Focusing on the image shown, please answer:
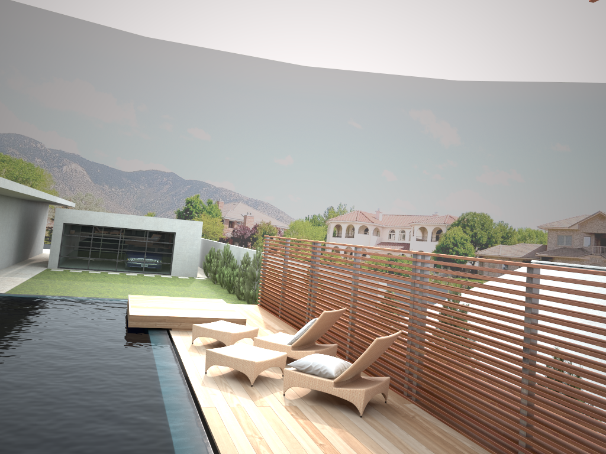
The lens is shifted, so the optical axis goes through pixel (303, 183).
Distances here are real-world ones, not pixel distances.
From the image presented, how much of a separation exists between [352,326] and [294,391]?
6.31 ft

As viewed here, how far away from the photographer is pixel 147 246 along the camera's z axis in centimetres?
2554

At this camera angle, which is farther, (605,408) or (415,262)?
(415,262)

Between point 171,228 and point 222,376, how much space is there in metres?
20.2

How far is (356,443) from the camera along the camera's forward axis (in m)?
4.70

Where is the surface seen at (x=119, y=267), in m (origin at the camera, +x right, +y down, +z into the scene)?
(-8.81, 4.05, 25.07)

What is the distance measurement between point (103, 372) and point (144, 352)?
116 centimetres

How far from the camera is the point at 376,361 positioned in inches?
281

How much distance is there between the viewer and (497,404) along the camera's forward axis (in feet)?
15.5

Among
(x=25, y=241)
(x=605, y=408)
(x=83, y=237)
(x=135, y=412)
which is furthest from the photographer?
(x=25, y=241)

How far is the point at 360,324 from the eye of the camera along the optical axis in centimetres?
754

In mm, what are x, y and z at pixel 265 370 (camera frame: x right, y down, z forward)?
(-496, 2473, 6902)

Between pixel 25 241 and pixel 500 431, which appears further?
pixel 25 241

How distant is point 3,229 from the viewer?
21.2 meters

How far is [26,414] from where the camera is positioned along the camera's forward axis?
4694mm

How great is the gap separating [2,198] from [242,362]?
17.8 meters

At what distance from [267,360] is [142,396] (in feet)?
5.03

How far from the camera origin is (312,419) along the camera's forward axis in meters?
5.20

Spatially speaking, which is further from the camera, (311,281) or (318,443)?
(311,281)

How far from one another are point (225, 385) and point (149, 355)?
1597 millimetres

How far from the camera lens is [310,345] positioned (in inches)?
302

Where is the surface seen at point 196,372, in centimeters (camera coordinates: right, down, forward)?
(-132, 236, 650)

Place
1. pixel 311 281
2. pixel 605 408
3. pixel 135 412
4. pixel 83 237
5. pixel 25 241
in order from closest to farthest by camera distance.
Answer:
pixel 605 408 < pixel 135 412 < pixel 311 281 < pixel 83 237 < pixel 25 241
